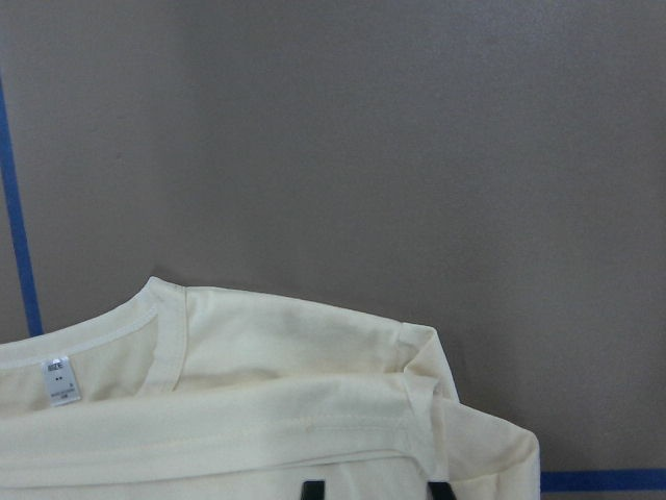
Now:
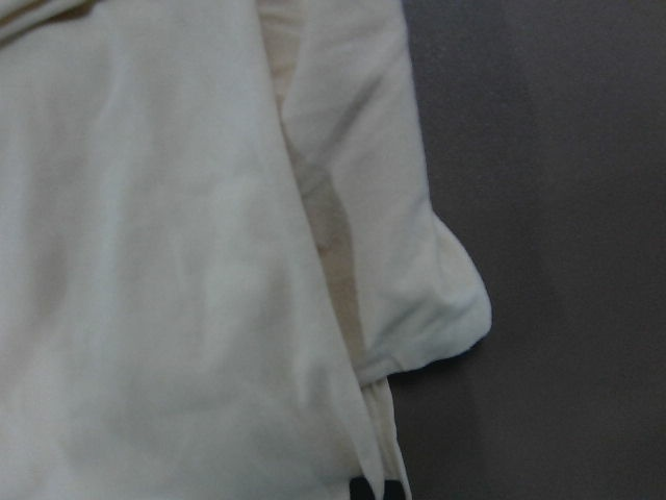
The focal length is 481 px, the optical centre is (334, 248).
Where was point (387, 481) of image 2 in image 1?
out of view
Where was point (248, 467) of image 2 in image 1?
out of view
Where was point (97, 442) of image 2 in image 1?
out of view
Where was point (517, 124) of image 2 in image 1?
out of view
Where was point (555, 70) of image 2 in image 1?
out of view
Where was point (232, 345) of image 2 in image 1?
out of view
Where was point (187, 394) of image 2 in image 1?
out of view
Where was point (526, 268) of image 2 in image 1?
out of view
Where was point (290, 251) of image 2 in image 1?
out of view
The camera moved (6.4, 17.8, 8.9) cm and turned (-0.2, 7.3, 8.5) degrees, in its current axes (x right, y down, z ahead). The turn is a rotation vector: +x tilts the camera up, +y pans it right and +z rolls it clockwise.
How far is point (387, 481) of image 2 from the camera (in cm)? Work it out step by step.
In image 1: out of view, so can't triangulate
Estimated depth: about 15.3 cm
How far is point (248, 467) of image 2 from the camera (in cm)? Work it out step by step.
In image 1: out of view, so can't triangulate
Estimated depth: about 14.6 cm
